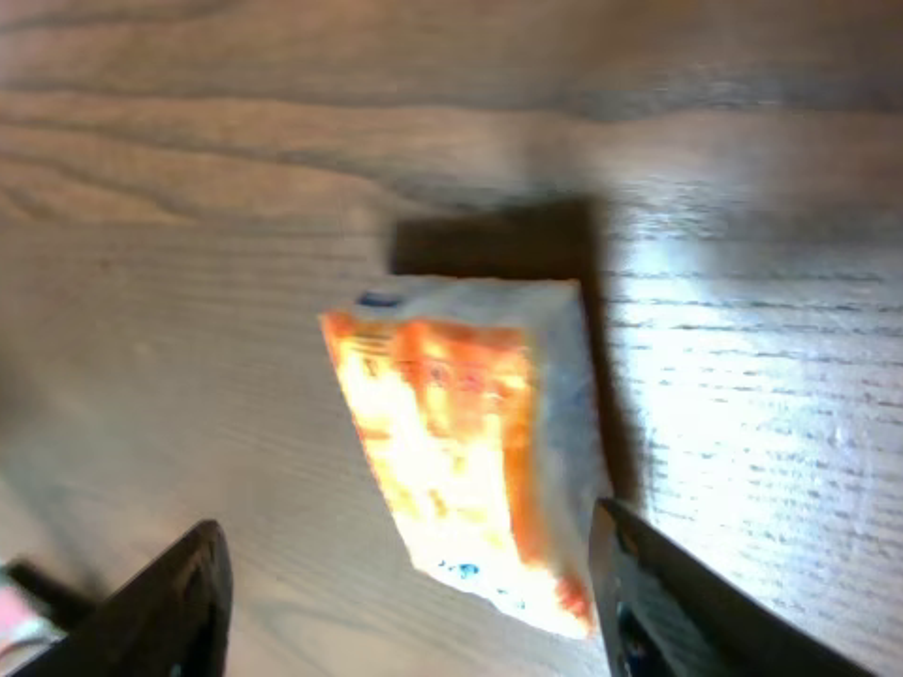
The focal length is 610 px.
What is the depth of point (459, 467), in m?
0.12
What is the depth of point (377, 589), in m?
0.23
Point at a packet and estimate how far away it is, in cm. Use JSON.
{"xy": [458, 350], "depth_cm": 11.3}
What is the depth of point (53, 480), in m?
0.40
